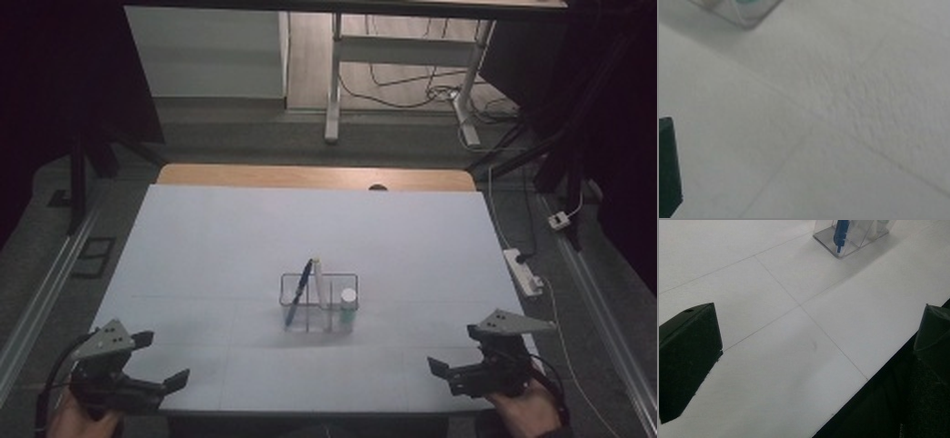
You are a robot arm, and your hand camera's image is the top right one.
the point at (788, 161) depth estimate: 20.1 cm
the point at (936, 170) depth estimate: 18.4 cm
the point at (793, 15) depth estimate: 25.6 cm
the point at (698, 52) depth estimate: 25.4 cm
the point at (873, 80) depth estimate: 21.8 cm
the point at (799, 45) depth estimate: 24.1 cm
